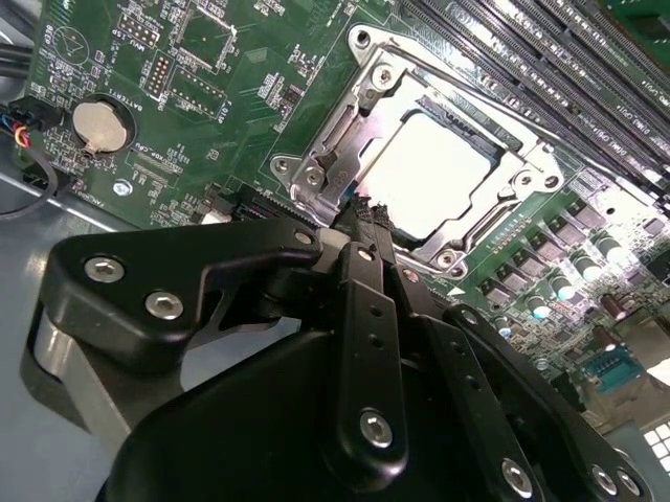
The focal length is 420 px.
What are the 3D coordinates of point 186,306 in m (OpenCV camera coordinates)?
(-0.026, 0.010, 0.073)

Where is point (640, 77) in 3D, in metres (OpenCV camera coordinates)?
(0.107, -0.059, 0.142)

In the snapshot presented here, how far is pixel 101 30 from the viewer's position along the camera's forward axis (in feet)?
0.466

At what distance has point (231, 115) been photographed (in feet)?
0.515

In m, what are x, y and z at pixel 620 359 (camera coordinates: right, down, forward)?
(0.150, 0.058, 0.215)

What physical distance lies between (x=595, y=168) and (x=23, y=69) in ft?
0.747

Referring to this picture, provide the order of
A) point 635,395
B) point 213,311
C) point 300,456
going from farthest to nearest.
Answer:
point 635,395
point 213,311
point 300,456

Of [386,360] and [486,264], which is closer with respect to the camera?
[386,360]

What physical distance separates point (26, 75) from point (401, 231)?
6.40 inches

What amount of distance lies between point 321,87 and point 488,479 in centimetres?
13.1

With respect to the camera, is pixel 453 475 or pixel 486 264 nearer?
pixel 453 475

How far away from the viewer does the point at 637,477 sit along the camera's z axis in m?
0.081

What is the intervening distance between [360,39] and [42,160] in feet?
0.409

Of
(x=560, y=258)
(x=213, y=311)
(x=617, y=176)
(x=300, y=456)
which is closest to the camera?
(x=300, y=456)

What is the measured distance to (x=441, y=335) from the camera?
96 mm

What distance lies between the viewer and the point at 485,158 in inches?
6.10

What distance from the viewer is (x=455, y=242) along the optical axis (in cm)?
18.0

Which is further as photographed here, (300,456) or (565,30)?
(565,30)

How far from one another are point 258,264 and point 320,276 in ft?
0.068

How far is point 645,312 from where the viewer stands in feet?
0.657

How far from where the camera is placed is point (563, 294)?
189mm

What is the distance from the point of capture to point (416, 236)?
0.576 feet

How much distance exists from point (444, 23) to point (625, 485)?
0.133 m
